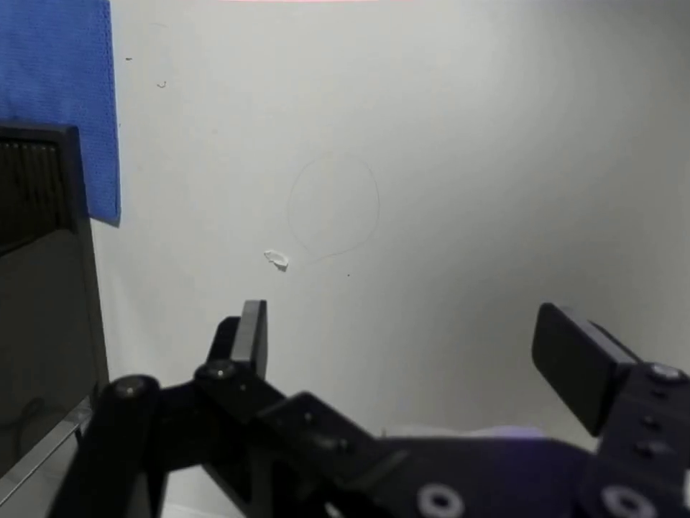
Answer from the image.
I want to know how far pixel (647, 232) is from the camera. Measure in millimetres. 400
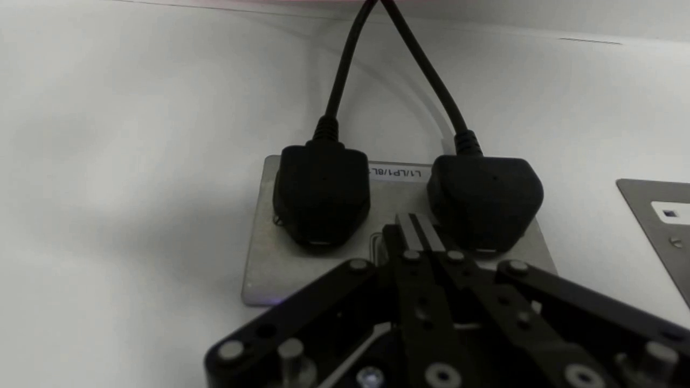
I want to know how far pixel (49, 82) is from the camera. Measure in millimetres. 231
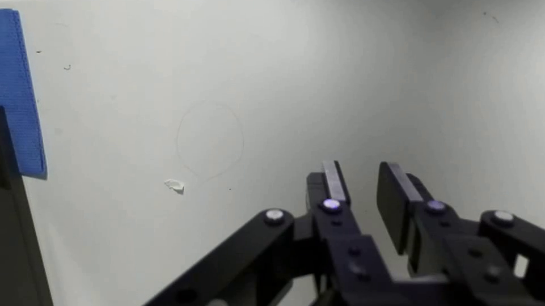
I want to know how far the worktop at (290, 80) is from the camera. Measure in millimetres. 433
